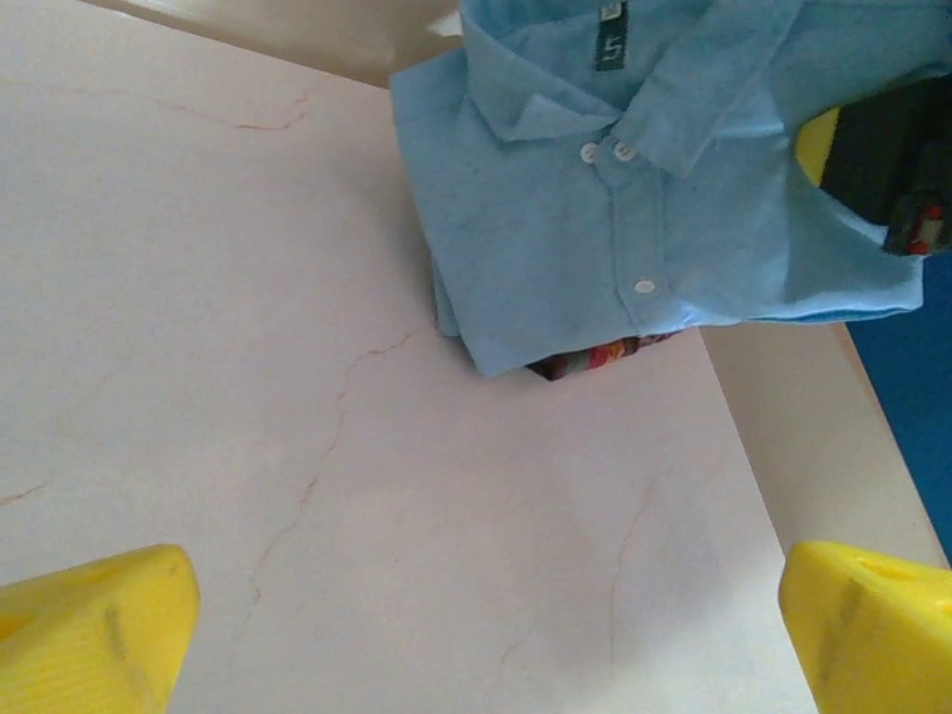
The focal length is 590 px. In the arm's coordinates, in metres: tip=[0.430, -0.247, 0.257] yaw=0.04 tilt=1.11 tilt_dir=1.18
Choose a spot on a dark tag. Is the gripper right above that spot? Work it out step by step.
Dark tag: at (612, 30)
Where the gripper would land: (146, 639)
Offset right in the picture ≈ 0.115 m
Offset up in the picture ≈ 0.291 m
Picture right, in the arm's axes = (cos(yaw), sin(yaw)) = (cos(0.04), sin(0.04)) = (0.999, 0.040)
Picture up, in the arm's axes = (-sin(yaw), cos(yaw)) = (-0.040, 0.999)
Move = offset right × picture right + offset up × picture up = 0.115 × (0.999, 0.040) + 0.291 × (-0.040, 0.999) = (0.103, 0.295) m
Goal = tip + move = (0.430, -0.247) + (0.103, 0.295) = (0.533, 0.048) m
Distance to move = √(0.103² + 0.295²) = 0.312 m
Lined up (within 0.02 m)? 0.312 ≥ 0.02, so no
